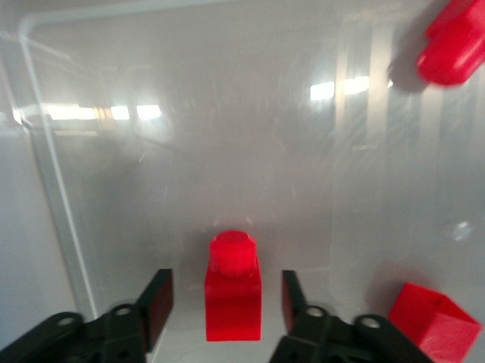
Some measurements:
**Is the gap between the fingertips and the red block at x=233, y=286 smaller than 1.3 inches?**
yes

